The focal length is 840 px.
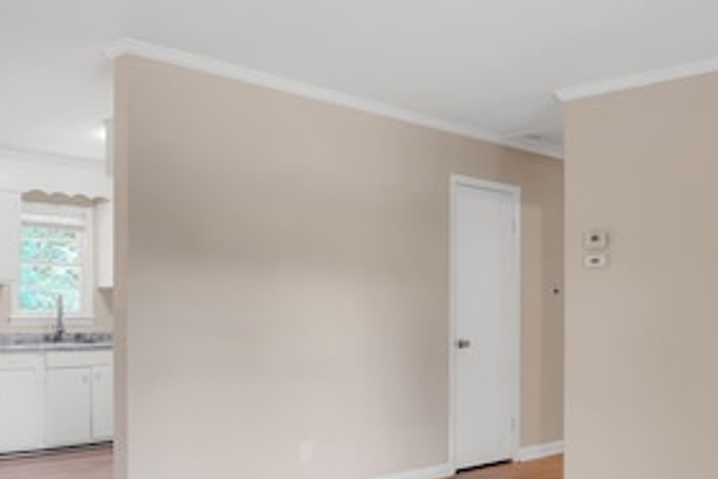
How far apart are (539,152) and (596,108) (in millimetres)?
1720

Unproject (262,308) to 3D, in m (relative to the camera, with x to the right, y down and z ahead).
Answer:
(-0.55, 0.39, 4.73)

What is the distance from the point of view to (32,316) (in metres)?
7.10

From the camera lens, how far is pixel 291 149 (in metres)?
4.94

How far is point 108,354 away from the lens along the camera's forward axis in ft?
22.5

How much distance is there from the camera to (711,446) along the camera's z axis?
15.5ft

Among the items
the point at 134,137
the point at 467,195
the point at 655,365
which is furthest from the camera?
the point at 467,195

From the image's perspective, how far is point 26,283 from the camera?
717 cm

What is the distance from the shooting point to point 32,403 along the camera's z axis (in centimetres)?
636

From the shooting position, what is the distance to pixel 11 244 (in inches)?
265

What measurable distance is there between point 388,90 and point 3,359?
11.7ft

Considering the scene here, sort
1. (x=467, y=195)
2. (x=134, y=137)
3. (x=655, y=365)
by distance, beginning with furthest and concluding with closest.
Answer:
1. (x=467, y=195)
2. (x=655, y=365)
3. (x=134, y=137)

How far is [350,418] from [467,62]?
2.20 meters

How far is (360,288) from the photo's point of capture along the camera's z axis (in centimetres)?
538

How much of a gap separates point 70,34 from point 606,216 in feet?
10.3

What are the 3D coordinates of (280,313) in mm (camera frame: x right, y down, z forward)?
(-460, 431, 4834)

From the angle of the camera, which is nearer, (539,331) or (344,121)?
(344,121)

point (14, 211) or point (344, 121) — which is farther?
point (14, 211)

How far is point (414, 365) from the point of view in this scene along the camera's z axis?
18.8ft

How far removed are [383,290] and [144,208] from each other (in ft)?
6.29

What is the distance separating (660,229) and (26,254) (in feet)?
16.8

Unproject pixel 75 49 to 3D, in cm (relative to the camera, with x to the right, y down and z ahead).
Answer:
(-144, -97, 419)

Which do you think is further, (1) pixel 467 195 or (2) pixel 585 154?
(1) pixel 467 195
